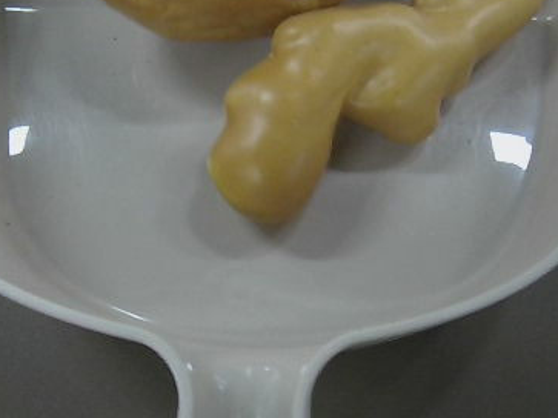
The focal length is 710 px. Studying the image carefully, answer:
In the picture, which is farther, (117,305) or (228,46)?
(228,46)

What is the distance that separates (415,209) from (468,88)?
0.167 ft

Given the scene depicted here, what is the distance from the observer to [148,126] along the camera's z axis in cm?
25.7

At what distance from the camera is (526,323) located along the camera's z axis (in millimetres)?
231

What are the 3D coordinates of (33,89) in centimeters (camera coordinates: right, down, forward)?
(-8.8, -4.2, 26.2)

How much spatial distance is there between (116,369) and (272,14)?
0.125 m

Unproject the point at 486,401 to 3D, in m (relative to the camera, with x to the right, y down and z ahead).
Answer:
(0.066, 0.061, 0.222)

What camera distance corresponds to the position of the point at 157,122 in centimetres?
25.7

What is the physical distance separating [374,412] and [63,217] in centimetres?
12.2

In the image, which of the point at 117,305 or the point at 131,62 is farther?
the point at 131,62

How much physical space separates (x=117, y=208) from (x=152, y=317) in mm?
41

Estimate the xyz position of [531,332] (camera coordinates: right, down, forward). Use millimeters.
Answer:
(83, 41, 230)

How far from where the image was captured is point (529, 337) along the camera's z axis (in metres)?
0.229

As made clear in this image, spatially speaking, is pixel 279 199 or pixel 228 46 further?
pixel 228 46

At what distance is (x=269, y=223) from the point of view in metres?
0.242

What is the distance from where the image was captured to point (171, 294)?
234 millimetres

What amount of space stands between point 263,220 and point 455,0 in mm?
98

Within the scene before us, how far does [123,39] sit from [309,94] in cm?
8.6

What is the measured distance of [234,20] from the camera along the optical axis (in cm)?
23.7

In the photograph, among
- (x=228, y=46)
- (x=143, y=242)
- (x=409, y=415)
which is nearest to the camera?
(x=409, y=415)

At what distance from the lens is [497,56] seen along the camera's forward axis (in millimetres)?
262

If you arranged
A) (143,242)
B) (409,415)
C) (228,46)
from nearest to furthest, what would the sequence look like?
1. (409,415)
2. (143,242)
3. (228,46)

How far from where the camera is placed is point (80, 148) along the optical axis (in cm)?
25.4
